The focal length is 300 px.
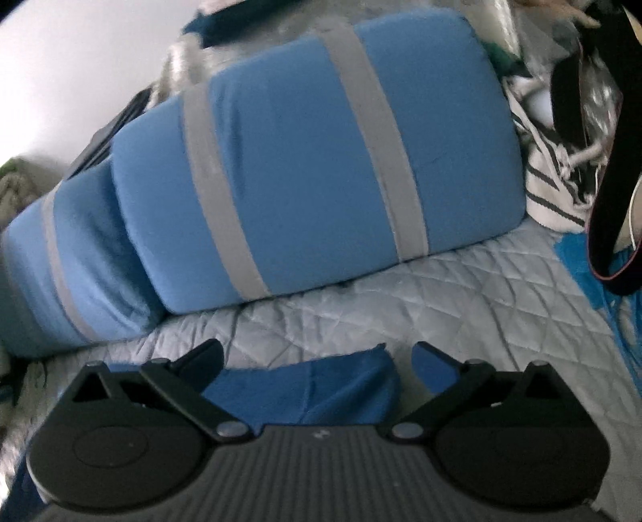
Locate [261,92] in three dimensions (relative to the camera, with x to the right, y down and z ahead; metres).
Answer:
(-0.069, -0.215, 0.312)

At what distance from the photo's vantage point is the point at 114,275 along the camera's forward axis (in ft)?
1.341

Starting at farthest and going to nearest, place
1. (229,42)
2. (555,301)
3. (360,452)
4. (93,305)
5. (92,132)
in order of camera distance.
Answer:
(92,132), (93,305), (229,42), (555,301), (360,452)

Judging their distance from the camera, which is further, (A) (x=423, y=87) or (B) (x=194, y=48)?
(B) (x=194, y=48)

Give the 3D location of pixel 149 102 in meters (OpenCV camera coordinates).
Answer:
(-0.308, -0.303, 0.417)

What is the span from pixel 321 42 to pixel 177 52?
27.5 cm

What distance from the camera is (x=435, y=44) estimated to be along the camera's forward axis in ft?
0.882

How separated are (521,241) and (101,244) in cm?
62.7

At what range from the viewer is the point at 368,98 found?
29.9cm

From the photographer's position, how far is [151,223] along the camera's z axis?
1.254 ft

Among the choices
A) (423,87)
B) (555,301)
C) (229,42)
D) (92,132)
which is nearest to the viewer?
(555,301)

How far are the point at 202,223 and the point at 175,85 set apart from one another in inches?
11.17

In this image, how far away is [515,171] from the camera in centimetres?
31.1

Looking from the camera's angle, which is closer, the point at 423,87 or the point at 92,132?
the point at 423,87

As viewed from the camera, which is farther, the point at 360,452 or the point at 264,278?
the point at 264,278

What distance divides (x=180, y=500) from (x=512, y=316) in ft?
1.024

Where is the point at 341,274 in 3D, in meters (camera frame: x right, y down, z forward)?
(0.029, 0.005, 0.384)

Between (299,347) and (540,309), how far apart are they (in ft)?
0.896

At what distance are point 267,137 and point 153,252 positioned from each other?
23.8 cm

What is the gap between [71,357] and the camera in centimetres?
47.8

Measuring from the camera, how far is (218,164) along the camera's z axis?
341 mm

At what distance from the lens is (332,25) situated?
13.93 inches

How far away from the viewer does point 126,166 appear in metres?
0.366
